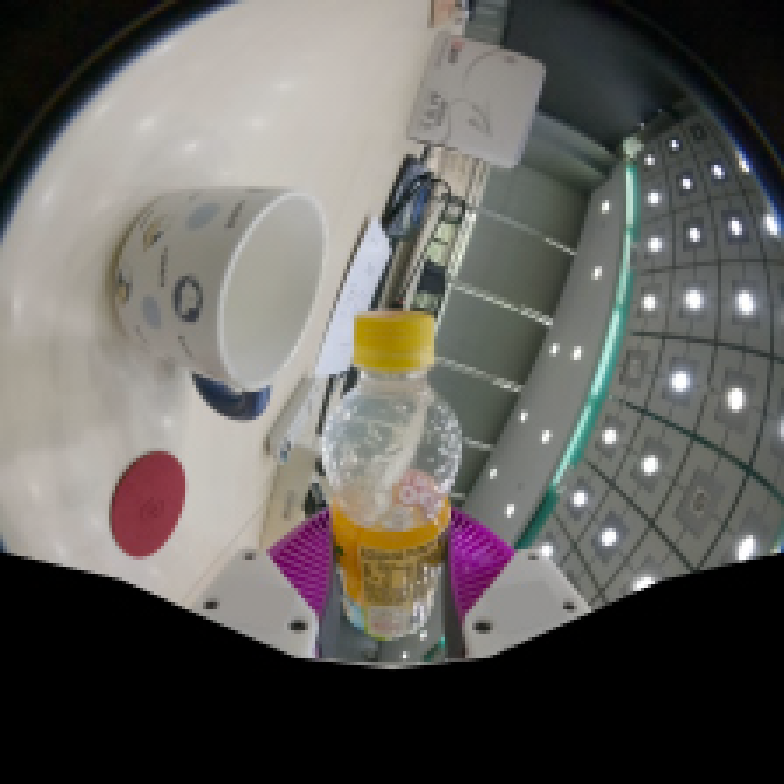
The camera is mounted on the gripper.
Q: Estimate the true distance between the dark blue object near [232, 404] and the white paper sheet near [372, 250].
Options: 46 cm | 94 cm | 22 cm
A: 46 cm
